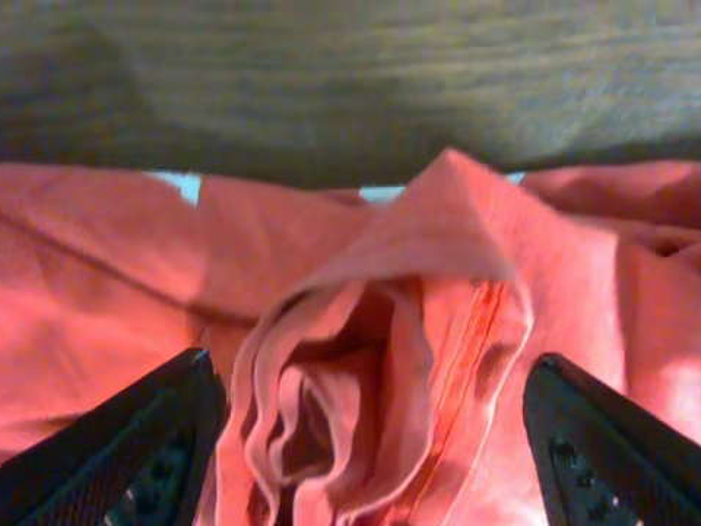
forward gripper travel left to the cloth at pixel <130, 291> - 4.9 cm
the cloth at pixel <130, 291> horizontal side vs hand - left
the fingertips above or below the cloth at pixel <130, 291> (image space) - below
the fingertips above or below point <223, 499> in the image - above
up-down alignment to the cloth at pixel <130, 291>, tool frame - 0.6 cm up
